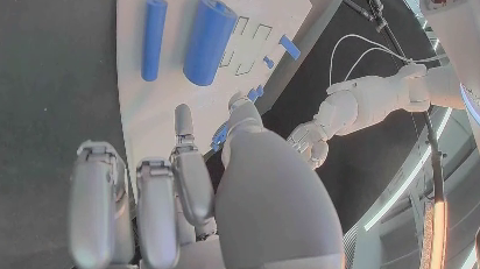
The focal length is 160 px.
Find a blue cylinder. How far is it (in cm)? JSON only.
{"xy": [213, 27], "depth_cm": 10.6}
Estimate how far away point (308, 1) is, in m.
0.239
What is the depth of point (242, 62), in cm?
20.1
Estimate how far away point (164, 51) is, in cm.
12.0
